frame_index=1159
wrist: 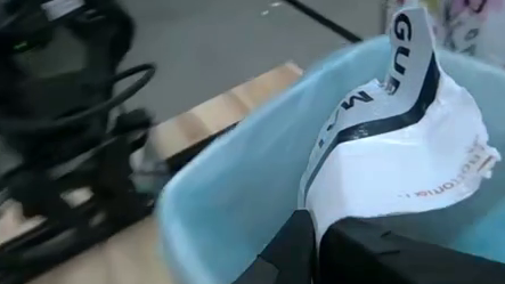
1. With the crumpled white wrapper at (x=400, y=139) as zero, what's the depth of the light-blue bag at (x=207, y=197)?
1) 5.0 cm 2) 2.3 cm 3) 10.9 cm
3
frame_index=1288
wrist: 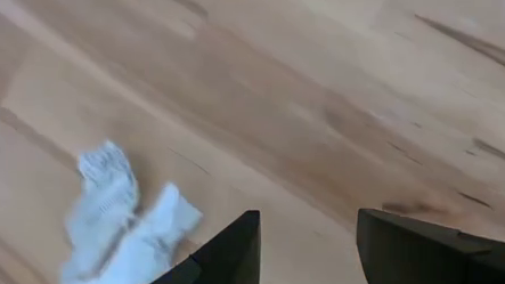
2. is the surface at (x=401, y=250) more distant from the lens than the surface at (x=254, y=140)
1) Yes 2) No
2
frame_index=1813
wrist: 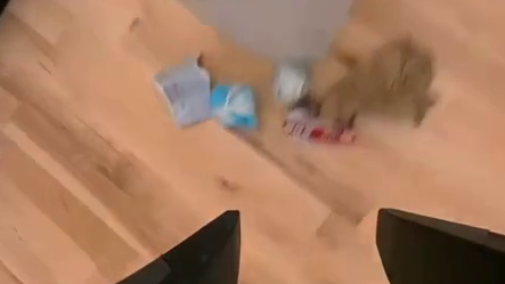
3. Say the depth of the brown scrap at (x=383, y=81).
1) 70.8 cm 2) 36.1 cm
2
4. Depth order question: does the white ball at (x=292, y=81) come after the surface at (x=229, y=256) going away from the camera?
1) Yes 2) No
1
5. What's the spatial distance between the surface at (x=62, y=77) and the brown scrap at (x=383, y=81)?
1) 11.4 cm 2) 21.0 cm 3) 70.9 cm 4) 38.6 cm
4
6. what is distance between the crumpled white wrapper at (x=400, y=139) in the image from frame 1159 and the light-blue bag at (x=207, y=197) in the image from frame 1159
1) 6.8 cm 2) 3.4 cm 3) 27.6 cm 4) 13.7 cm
4
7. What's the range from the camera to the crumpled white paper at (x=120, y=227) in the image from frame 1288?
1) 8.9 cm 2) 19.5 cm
2
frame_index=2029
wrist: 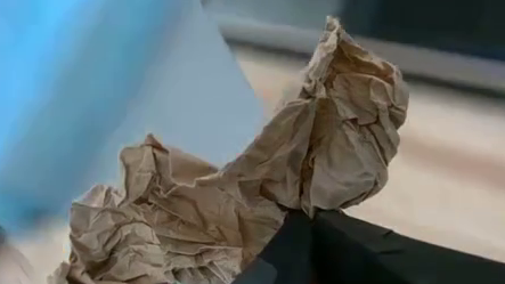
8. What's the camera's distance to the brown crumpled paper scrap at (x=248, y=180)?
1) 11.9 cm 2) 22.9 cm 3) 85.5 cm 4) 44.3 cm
1
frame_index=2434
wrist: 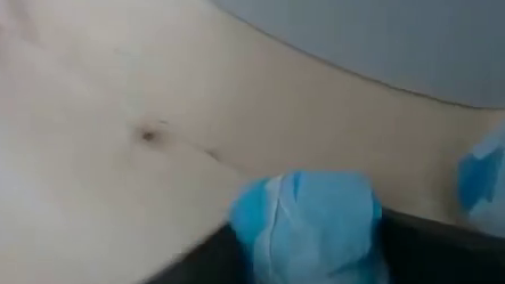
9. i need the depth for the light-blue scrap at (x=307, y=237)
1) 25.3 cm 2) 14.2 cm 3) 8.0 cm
3
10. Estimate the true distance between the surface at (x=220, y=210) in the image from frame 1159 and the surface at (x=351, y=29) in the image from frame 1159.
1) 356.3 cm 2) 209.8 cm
2
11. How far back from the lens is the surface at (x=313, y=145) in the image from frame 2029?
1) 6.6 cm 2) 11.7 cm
2
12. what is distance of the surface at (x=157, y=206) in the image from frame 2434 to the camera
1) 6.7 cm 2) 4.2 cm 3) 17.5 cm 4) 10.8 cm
4
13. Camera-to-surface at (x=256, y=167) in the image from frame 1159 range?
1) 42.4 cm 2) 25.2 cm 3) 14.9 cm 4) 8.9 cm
2
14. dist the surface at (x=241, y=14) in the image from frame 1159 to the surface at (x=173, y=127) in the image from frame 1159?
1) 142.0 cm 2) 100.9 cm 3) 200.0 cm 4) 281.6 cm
3
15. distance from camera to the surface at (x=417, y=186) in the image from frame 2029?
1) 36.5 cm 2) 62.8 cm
1
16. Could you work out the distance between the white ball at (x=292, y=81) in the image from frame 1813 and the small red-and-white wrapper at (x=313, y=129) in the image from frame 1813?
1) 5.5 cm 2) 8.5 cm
1
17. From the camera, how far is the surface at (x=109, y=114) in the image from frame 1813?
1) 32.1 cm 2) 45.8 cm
2
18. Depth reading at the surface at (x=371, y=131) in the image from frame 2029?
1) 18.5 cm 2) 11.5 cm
2
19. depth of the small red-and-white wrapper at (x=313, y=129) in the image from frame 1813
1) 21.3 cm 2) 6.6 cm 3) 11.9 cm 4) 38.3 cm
4
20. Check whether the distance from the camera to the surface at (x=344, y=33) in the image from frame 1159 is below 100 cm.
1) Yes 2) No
2
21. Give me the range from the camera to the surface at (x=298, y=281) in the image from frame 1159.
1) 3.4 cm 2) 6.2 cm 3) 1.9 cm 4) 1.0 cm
2
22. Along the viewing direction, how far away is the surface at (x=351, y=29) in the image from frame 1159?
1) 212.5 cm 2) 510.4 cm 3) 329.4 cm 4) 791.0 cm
1
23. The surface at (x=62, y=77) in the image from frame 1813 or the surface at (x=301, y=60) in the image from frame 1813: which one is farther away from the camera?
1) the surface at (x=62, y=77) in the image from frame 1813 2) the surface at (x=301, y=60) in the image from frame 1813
1
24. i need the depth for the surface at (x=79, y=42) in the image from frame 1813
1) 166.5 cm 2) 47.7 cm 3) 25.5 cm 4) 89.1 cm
2
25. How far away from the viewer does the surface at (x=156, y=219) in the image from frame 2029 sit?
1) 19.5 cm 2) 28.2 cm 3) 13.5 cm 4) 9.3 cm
3
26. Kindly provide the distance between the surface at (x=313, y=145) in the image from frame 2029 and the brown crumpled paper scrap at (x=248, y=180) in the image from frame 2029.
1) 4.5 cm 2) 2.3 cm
2
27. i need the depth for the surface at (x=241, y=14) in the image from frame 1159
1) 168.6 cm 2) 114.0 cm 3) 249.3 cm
3
